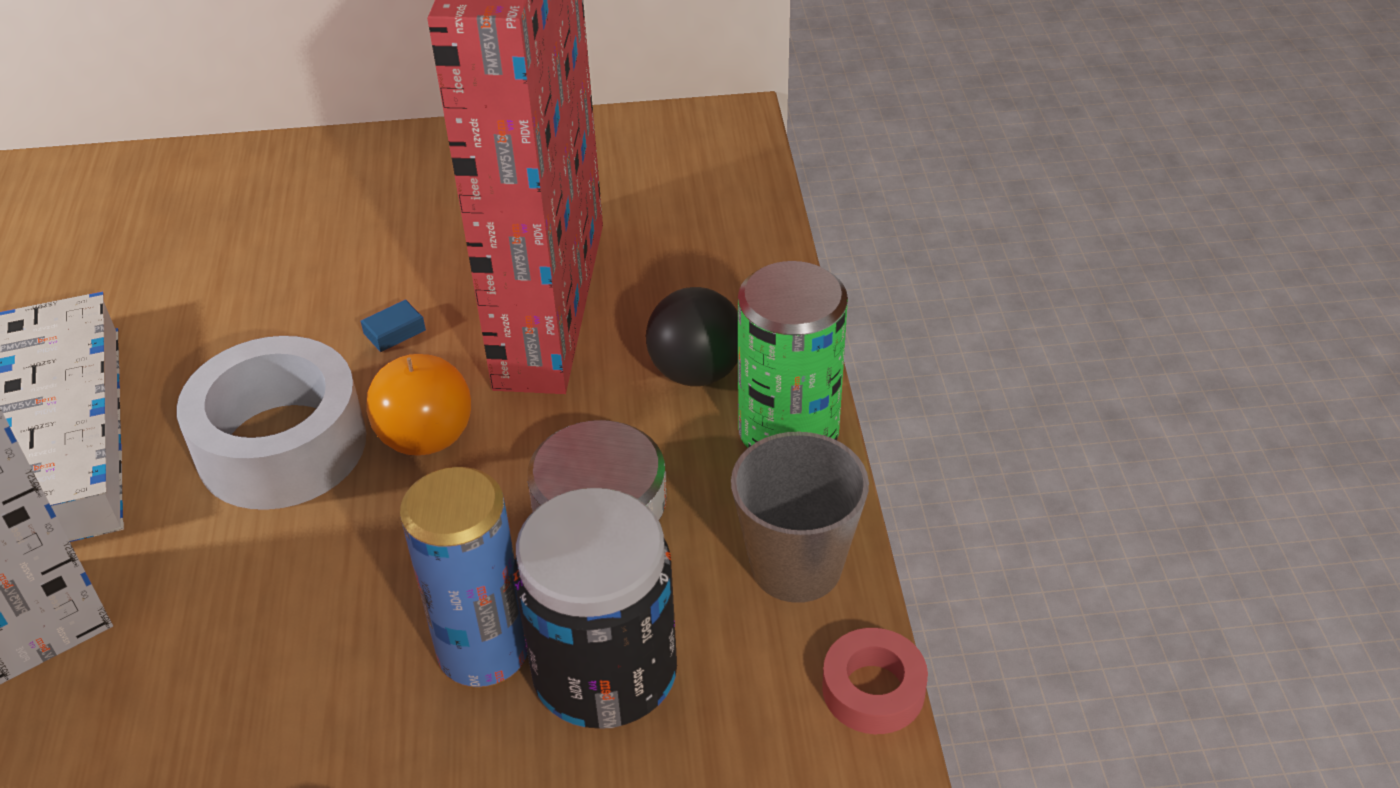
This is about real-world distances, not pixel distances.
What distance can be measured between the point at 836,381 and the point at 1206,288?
131.4 cm

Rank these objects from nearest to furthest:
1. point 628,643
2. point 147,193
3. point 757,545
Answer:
1. point 628,643
2. point 757,545
3. point 147,193

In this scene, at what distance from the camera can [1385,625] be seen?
1628mm

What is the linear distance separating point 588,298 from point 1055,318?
3.639 feet

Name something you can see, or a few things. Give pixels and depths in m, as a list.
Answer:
- can (790, 351): 0.857 m

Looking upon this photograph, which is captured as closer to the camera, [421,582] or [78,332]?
[421,582]

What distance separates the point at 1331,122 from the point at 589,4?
5.244 feet

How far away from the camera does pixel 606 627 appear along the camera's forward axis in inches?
28.65

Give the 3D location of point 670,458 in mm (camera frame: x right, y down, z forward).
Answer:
(-19, 42, 940)

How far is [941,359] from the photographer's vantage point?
194.9 centimetres

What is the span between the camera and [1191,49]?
8.130 ft

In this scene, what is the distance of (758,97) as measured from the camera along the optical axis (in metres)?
1.233

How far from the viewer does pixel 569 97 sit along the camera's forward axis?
37.09 inches

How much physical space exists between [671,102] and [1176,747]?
865 millimetres

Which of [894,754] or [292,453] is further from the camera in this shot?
[292,453]

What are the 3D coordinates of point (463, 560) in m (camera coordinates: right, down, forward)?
(-0.120, 0.085, 0.735)

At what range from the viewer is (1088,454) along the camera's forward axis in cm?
182.1

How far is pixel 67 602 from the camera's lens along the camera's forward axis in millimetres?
822
